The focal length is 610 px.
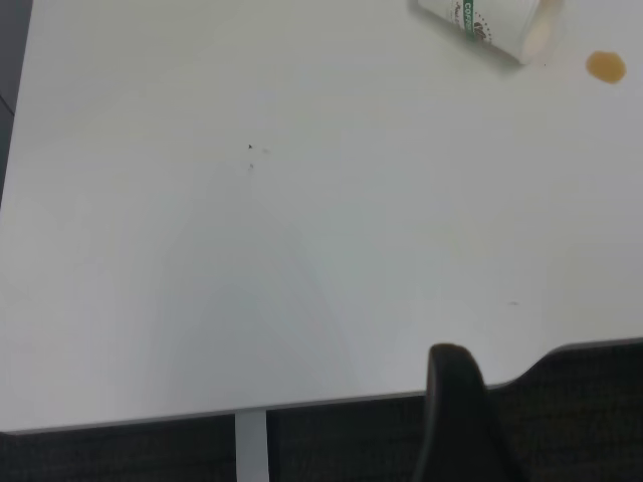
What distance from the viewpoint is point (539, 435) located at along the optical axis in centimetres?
121.9

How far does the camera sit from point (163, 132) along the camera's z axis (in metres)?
0.566

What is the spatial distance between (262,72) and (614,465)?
1.039 m

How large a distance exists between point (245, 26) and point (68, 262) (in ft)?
0.952

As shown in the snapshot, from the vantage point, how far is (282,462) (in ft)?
3.950

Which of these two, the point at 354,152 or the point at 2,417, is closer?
the point at 2,417

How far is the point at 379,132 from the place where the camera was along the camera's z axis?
22.26 inches

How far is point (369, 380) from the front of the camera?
18.35 inches

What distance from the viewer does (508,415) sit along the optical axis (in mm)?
1236

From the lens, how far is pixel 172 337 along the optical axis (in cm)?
48.1

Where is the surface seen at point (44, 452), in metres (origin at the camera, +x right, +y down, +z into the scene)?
(-0.554, 0.400, 1.214)

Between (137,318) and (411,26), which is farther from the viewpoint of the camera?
(411,26)

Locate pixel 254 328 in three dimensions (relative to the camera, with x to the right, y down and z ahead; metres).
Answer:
(-0.058, 0.064, 0.484)

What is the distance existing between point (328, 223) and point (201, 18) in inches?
10.47

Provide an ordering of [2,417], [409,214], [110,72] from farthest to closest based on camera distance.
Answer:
[110,72] → [409,214] → [2,417]

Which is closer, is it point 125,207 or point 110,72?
point 125,207

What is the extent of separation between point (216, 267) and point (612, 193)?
34.5 cm

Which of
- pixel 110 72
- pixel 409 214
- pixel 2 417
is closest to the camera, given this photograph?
pixel 2 417

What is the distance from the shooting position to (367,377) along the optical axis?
46.7 cm

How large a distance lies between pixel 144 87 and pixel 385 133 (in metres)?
0.232

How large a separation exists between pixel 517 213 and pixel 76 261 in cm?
37.2

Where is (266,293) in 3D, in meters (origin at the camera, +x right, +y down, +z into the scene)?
(-0.050, 0.037, 0.497)

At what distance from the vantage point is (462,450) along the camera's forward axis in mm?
87
